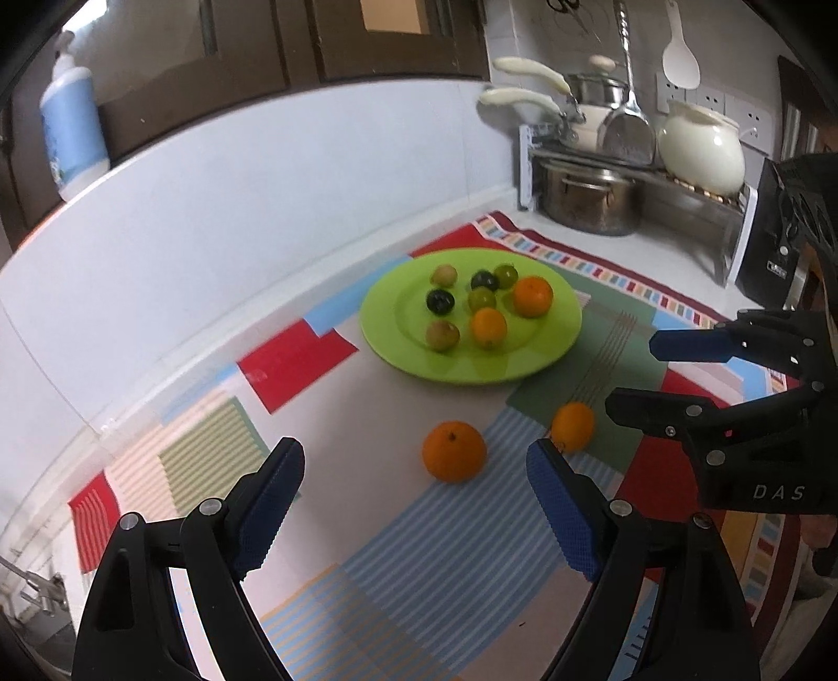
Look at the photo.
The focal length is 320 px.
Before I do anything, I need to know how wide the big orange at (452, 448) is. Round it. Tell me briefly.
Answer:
Just about 4 cm.
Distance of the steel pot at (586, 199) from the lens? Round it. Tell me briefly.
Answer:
Maybe 41 cm.
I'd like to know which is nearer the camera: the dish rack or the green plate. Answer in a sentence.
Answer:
The green plate is nearer the lens.
